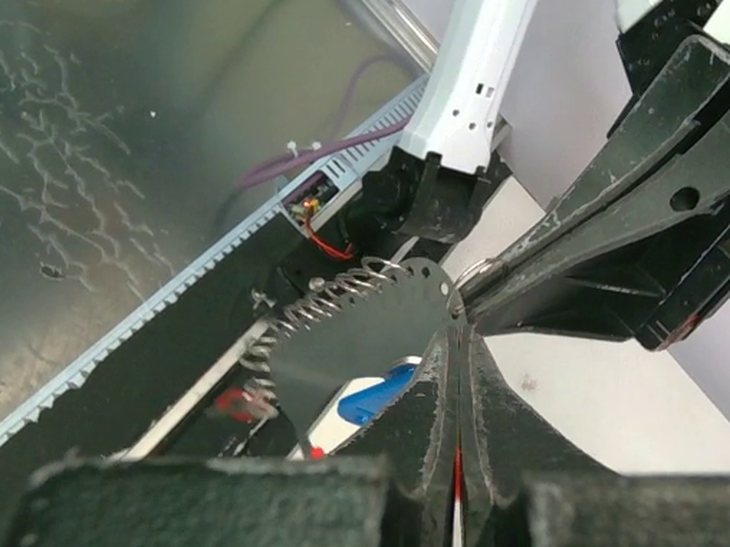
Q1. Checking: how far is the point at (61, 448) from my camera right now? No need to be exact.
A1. 44 centimeters

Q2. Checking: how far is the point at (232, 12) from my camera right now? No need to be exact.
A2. 65 centimeters

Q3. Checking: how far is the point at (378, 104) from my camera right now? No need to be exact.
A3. 70 centimeters

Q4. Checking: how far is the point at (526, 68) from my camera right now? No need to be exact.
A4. 75 centimeters

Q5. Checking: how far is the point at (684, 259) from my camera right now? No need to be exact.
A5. 20 centimeters

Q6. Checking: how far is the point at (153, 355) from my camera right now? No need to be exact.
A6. 49 centimeters

